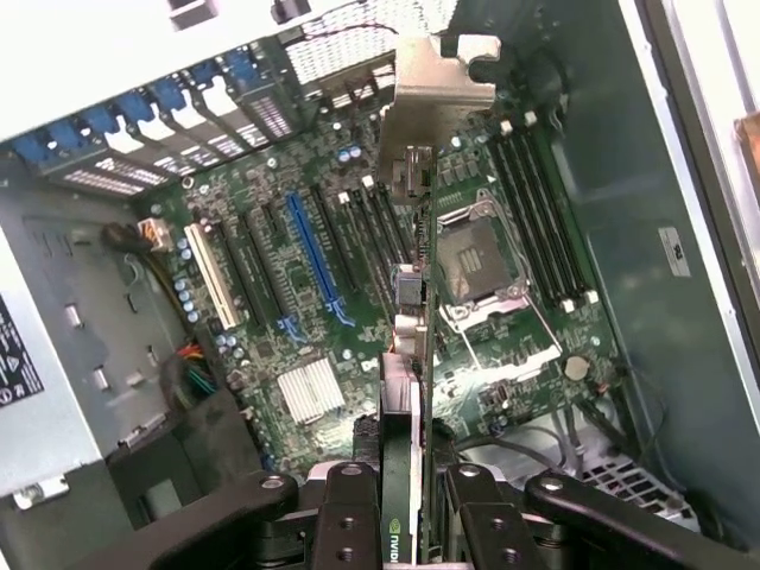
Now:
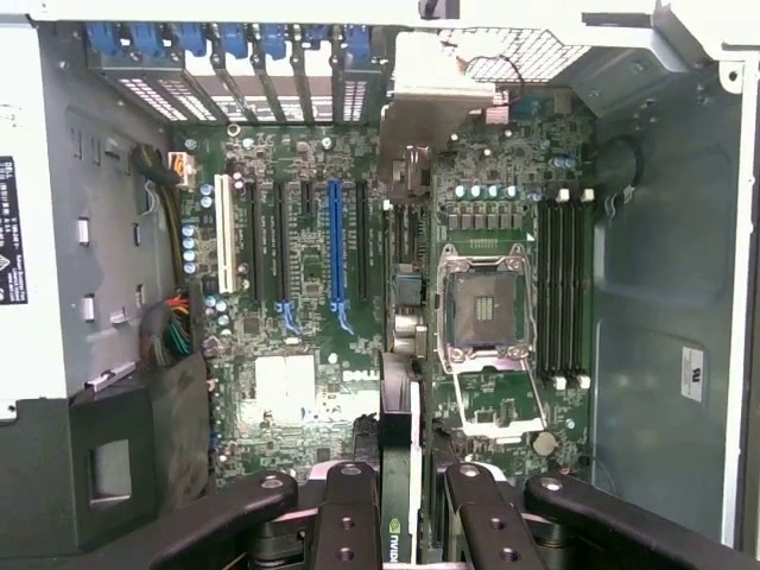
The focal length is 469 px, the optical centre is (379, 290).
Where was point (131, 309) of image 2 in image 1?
[146, 369]
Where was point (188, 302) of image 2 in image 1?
[199, 347]
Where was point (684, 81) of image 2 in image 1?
out of view
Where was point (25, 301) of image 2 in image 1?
[42, 388]
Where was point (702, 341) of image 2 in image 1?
[669, 216]
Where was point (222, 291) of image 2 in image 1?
[227, 327]
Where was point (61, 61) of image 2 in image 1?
[3, 180]
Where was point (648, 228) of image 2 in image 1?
[591, 128]
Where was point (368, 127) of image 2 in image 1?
[304, 134]
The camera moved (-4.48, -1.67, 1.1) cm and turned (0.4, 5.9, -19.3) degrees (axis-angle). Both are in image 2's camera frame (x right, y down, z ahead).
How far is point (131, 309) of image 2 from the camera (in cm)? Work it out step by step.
In image 1: (146, 369)
Lens distortion: small
Without the rotation = (146, 369) rotated by (-0.4, -5.9, 19.3) degrees = (68, 282)
Shift in x = 68 - 131 = -63 px
Pixels from centre = 68 - 379 = -311 px
Depth = (focal length * move right - pixels from centre * move ahead) / shift = (469 * (-4.48) - (-311) * 1.1) / (-63) = (-2101.12 - (-342.1)) / (-63) = -1759.02 / (-63) = 27.9 cm
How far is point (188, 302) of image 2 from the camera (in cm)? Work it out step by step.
In image 1: (199, 347)
Lens distortion: small
Without the rotation = (199, 347) rotated by (-0.4, -5.9, 19.3) degrees = (132, 279)
Shift in x = 132 - 188 = -56 px
Pixels from centre = 132 - 379 = -247 px
Depth = (focal length * move right - pixels from centre * move ahead) / shift = (469 * (-4.48) - (-247) * 1.1) / (-56) = (-2101.12 - (-271.7)) / (-56) = -1829.42 / (-56) = 32.7 cm
